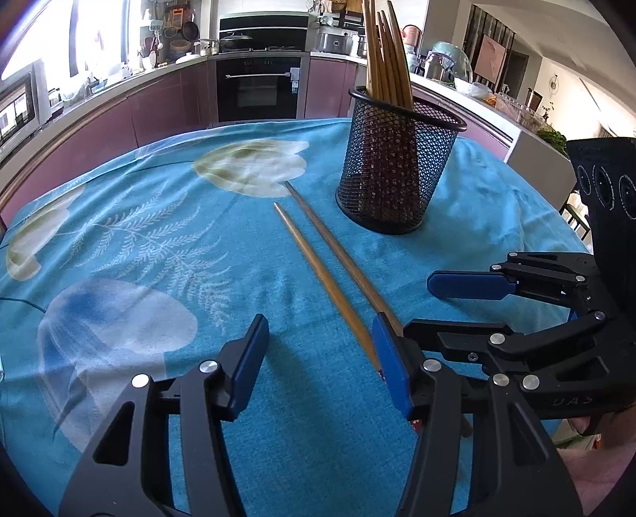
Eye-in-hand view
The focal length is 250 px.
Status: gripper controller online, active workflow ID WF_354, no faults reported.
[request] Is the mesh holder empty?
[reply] No, it has sticks in it.
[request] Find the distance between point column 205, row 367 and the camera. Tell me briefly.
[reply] Its depth is about 0.076 m.
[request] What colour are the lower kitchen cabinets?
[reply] The lower kitchen cabinets are a muted purple-pink.
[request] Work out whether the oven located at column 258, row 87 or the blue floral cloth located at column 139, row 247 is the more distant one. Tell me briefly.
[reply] The oven.
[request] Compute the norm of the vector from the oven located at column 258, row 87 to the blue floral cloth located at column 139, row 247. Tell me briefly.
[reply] Roughly 2.283 m in a straight line.
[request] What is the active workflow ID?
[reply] WF_354
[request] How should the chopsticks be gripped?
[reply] Close the jaws gently around the middle of a chopstick so that it doesn't roll or slip.
